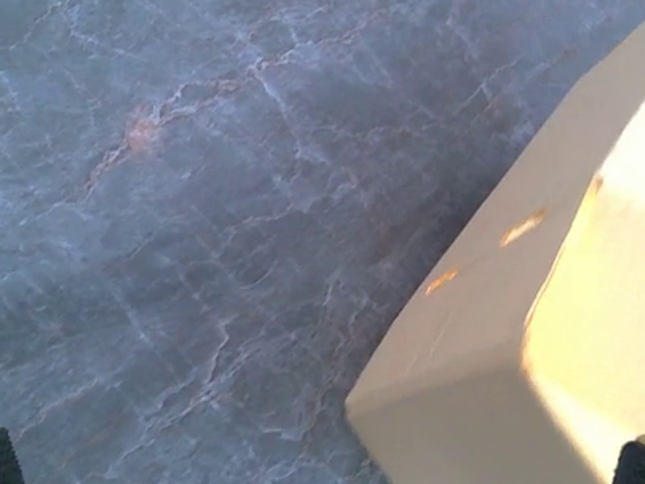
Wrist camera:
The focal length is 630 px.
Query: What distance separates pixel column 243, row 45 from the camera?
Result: That's 25.8 centimetres.
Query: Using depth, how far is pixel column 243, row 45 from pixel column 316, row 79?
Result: Approximately 3.5 centimetres.
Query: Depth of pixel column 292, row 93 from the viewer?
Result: About 25.9 centimetres.
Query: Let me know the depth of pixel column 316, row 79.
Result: About 27.1 centimetres.
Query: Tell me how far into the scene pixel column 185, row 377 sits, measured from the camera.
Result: It's roughly 18.2 centimetres from the lens.
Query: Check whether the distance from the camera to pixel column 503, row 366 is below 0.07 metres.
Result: no
